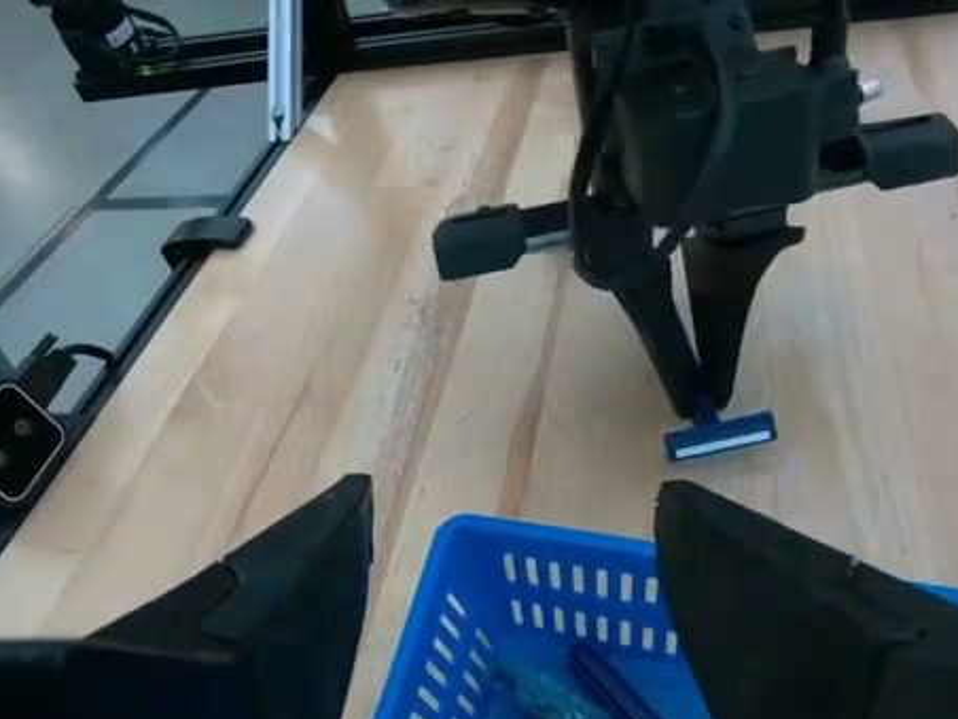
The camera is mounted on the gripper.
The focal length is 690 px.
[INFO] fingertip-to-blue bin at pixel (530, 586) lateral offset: right by 17 mm
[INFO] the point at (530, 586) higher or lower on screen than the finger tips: lower
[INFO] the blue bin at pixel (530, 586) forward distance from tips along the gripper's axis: 85 mm
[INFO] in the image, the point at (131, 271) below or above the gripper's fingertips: above
